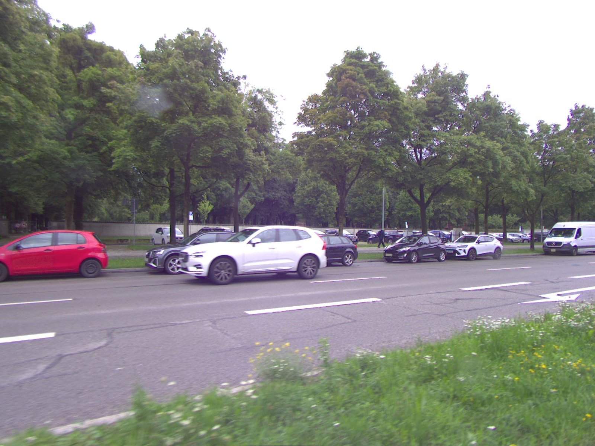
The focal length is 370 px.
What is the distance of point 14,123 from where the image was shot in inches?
454

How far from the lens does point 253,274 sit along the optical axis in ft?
34.5

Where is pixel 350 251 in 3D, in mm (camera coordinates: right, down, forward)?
(2411, 1248, 17084)

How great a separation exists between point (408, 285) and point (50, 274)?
11133 mm

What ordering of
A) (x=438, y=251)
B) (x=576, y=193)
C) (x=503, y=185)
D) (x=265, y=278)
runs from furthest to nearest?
(x=576, y=193) → (x=503, y=185) → (x=438, y=251) → (x=265, y=278)

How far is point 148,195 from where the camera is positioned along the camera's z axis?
38.2 metres

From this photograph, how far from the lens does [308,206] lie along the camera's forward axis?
56.5 metres

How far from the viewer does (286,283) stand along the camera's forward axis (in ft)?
32.8

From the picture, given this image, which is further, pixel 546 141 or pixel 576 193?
pixel 576 193

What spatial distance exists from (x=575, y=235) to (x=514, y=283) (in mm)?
24442

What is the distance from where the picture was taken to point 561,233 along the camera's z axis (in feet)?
96.2

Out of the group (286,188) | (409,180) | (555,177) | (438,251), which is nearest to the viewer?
(438,251)

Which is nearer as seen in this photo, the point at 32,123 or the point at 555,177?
the point at 32,123

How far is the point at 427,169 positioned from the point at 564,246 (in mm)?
14391

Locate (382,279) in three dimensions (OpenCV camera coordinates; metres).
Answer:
(2.49, 1.60, 10.87)

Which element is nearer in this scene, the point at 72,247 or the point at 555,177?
the point at 72,247

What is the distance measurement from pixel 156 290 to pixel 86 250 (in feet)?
15.4

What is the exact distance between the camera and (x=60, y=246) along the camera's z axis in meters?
11.1

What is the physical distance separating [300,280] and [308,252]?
114 centimetres

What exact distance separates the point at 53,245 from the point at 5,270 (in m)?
1.42

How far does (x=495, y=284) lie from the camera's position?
9.89m

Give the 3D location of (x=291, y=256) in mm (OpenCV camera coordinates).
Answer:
(-191, 993, 11252)

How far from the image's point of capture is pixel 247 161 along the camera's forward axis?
49.8ft
